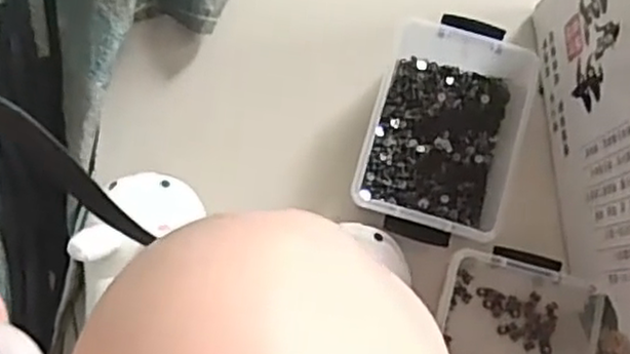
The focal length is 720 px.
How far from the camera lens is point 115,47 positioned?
59.4 centimetres

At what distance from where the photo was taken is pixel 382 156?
0.648 metres

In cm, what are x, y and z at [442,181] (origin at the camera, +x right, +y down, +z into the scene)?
(11.6, 0.4, 65.3)

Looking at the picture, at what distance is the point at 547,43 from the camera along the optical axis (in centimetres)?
66.0

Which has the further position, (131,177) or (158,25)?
(158,25)

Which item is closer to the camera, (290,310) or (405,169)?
(290,310)

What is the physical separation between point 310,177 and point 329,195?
0.078 feet

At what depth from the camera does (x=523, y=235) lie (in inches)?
27.03

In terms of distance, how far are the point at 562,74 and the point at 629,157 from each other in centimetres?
14.1

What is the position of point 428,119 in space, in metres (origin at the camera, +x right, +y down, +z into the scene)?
(0.104, -0.053, 0.664)

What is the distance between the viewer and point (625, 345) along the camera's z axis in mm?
553

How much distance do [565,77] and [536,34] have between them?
78 millimetres

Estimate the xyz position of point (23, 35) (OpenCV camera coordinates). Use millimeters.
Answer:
(-277, -134, 688)

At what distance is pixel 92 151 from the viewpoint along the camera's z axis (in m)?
0.609

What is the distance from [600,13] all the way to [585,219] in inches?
6.71

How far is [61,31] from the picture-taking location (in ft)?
2.236

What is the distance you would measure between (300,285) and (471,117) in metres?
0.503

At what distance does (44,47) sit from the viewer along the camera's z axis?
0.682 metres

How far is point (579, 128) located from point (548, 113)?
0.064 metres

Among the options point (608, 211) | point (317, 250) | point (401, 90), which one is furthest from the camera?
point (401, 90)

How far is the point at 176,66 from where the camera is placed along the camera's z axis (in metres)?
0.680

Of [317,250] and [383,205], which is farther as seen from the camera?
[383,205]

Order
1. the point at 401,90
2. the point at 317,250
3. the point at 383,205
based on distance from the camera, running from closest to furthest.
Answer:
the point at 317,250 < the point at 383,205 < the point at 401,90
